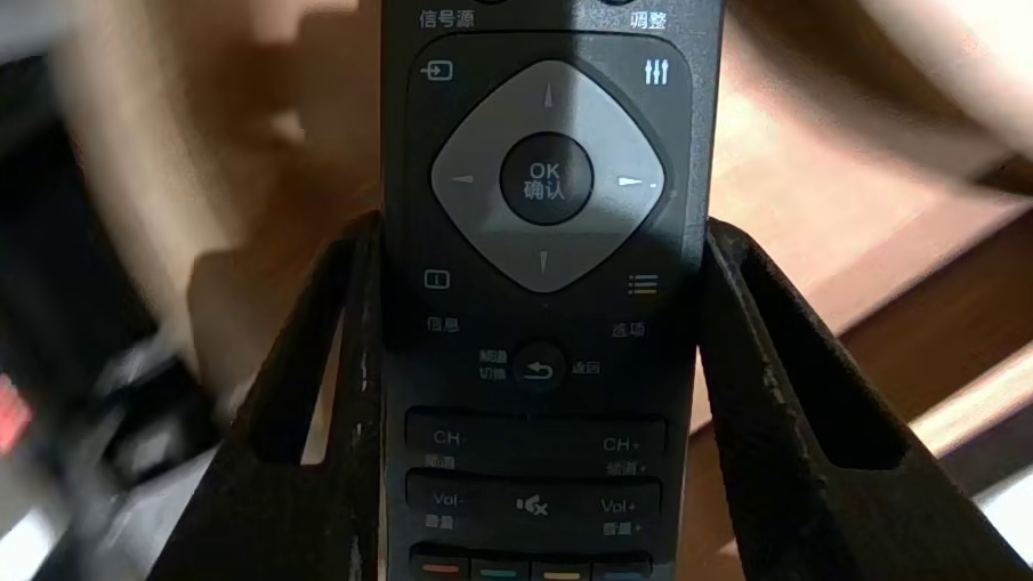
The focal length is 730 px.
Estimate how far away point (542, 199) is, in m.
0.084
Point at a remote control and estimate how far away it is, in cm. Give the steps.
Location: (547, 180)
Endpoints: (386, 245), (703, 247)
Size in the image = sqrt((703 - 386)^2 + (247 - 245)^2) = 317 px
Actual size ≈ 3.8 cm
Distance from the camera = focal length * actual size / size in the image = 730 * 3.8 / 317 = 8.8 cm
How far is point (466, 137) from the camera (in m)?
0.085
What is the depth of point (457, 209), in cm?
8.6
